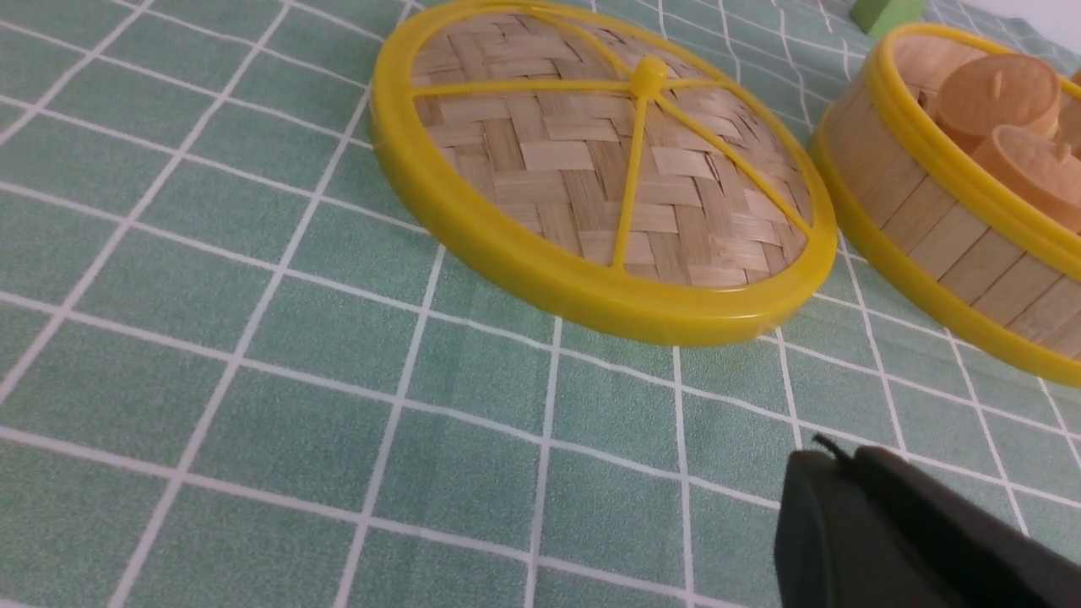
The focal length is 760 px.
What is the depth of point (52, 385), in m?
0.19
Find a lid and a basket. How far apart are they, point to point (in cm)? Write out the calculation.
Lid: pixel (604, 161), depth ≈ 29.6 cm
Basket: pixel (937, 228), depth ≈ 34.4 cm
Offset in the image plane ≈ 15.4 cm
Depth offset = 34.4 − 29.6 = 4.8 cm
Total distance = √(offset in the image plane² + depth offset²) = √(15.4² + 4.8²) = 16.1 cm
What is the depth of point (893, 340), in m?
0.34
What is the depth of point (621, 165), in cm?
29.7
